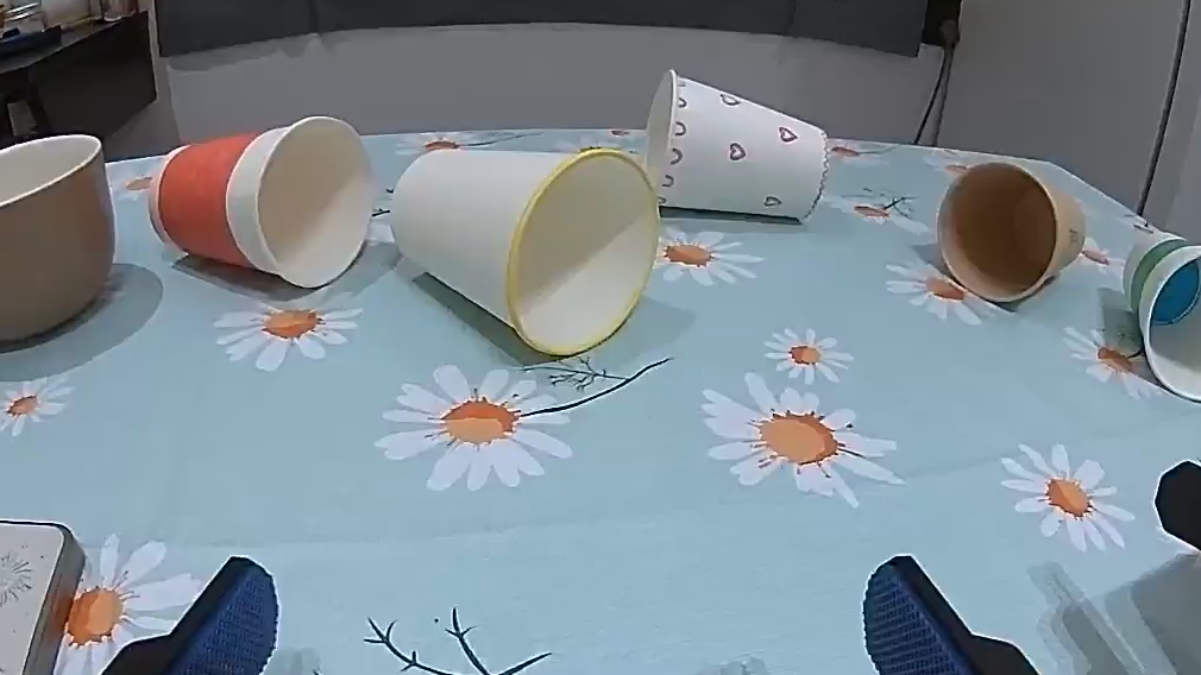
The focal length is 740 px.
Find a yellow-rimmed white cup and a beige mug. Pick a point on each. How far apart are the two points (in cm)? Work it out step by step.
Yellow-rimmed white cup: at (552, 241), depth ≈ 27.9 cm
Beige mug: at (10, 237), depth ≈ 22.3 cm
Difference across the image ≈ 21.2 cm
Depth difference = 27.9 − 22.3 = 5.6 cm
Distance = √(difference across the image² + depth difference²) = √(21.2² + 5.6²) = 21.9 cm
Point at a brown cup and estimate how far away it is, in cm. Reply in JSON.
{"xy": [1007, 226], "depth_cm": 35.1}
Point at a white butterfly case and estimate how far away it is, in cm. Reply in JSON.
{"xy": [17, 574], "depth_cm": 15.0}
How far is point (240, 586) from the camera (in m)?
0.095
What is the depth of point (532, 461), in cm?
22.2
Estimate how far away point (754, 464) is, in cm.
22.5
